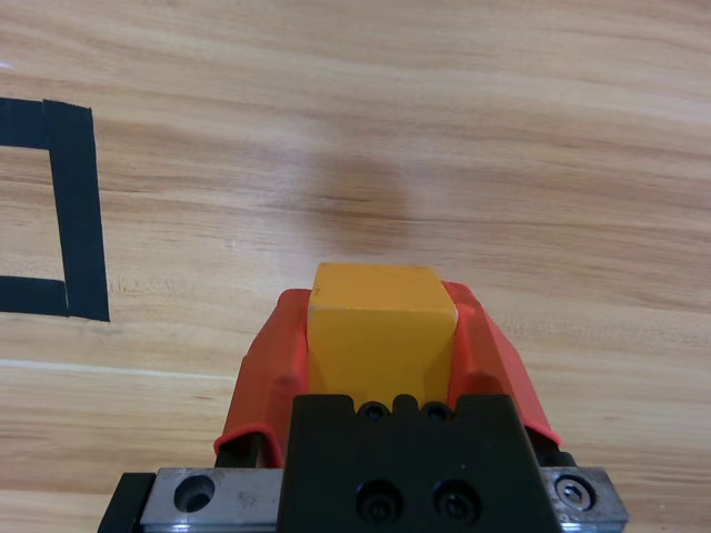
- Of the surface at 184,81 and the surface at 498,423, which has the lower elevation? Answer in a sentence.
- It's the surface at 184,81.
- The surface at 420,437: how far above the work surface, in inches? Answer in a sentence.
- Its height is 5.6 inches.
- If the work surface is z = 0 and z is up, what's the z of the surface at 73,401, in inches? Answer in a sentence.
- Its height is 0.0 inches.
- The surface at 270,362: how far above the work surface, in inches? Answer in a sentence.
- It's 4.3 inches up.
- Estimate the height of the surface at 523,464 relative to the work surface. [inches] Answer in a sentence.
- It's 5.8 inches up.
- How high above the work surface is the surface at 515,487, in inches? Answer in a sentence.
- Its height is 6.0 inches.
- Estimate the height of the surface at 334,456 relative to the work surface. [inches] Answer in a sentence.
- Its height is 5.7 inches.
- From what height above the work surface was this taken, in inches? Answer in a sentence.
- The camera is at 7.9 inches.
